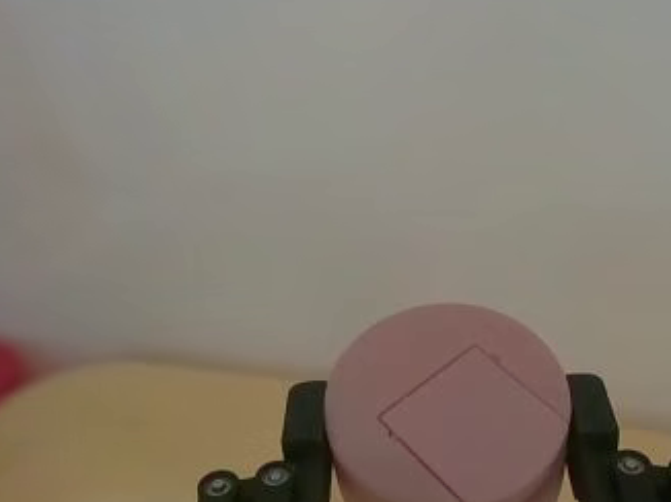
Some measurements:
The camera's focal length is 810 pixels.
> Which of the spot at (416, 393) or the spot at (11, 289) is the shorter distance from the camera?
the spot at (416, 393)
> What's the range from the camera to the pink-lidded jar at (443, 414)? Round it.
16 cm
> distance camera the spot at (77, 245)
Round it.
35 cm
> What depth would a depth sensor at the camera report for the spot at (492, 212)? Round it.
28 cm
